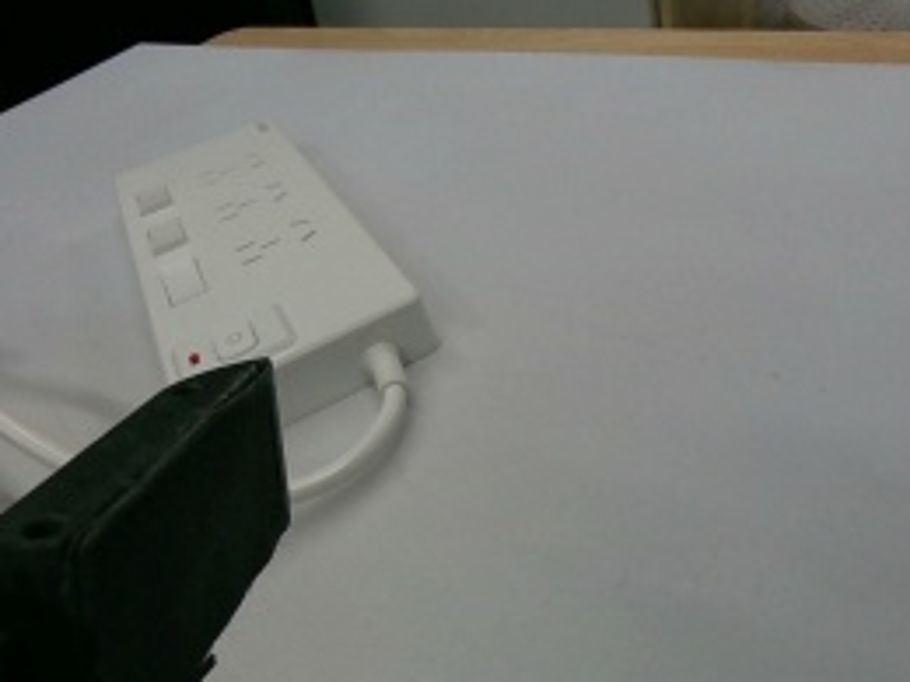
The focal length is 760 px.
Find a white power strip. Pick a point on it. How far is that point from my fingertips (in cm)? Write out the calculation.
Where the fingertips would meet: at (621, 393), depth ≈ 11.2 cm
White power strip: at (271, 281), depth ≈ 27.9 cm
Forward = object depth − fingertip depth = 27.9 − 11.2 = 16.7 cm
Right of the fingertips ≈ -11.5 cm
Down from the fingertips ≈ -2.9 cm
Distance = √(forward² + right² + down²) = √(16.7² + (-11.5)² + (-2.9)²) = 20.5 cm
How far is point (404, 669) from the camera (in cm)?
18.2
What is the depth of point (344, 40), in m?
0.64
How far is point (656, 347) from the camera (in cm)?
25.4
